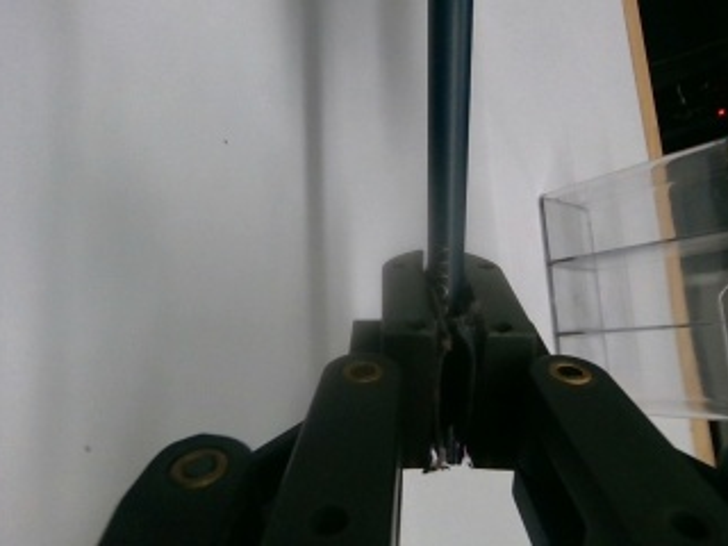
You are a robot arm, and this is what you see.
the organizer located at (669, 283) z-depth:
9.1in.
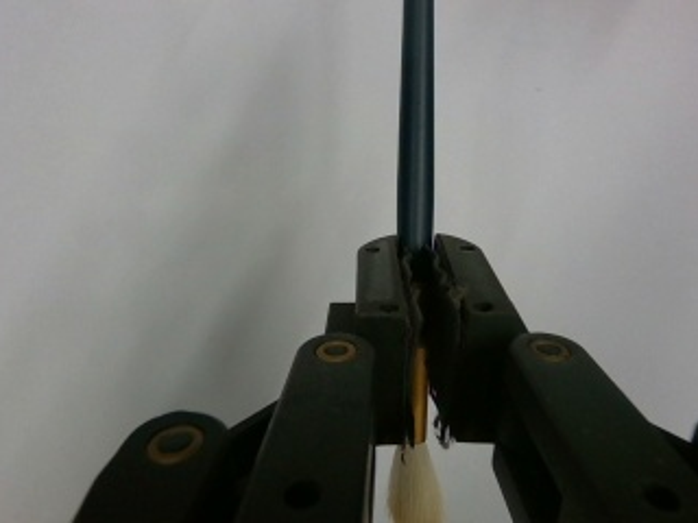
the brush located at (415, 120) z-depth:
4.1in.
